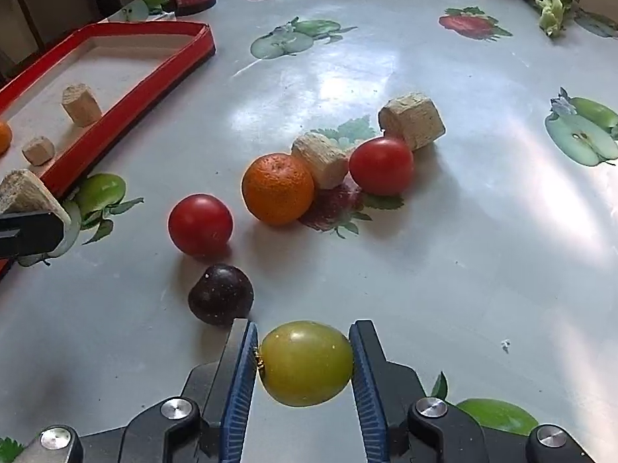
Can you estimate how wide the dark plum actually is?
26 mm
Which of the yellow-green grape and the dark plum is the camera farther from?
The dark plum
